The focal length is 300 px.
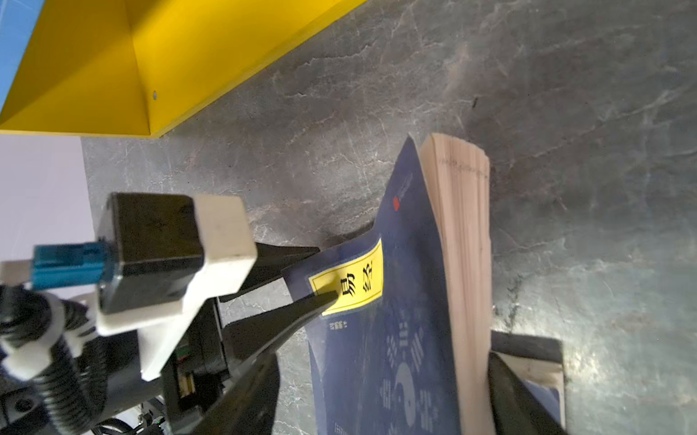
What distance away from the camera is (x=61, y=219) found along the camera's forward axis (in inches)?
24.77

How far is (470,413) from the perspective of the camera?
84 millimetres

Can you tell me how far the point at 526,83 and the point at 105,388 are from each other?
253mm

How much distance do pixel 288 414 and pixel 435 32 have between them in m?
0.34

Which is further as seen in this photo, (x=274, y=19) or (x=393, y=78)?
(x=274, y=19)

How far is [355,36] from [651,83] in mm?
163

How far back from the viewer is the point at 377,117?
20.0 cm

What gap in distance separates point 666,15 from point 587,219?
0.08 meters

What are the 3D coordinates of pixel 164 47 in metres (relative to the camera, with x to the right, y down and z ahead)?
(-0.198, -0.175, 0.339)

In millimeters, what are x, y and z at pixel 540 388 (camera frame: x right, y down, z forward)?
(94, 78, 145)

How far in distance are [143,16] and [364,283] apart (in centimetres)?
38.7

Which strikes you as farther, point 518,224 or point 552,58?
point 518,224

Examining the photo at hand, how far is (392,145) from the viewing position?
0.646ft

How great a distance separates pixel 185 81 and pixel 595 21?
34.8 centimetres

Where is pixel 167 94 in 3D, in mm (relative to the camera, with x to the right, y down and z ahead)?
(-201, -130, 352)

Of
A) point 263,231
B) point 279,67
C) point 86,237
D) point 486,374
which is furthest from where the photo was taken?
point 86,237

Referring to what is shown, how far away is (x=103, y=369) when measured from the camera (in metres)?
0.17

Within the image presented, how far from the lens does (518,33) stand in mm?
141

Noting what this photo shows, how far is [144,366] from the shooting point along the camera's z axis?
0.554ft

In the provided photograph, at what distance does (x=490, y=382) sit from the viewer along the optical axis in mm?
84

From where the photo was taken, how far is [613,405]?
14.4 centimetres

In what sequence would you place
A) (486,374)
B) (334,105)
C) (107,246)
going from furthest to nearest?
(334,105)
(107,246)
(486,374)

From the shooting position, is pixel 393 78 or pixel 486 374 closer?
pixel 486 374
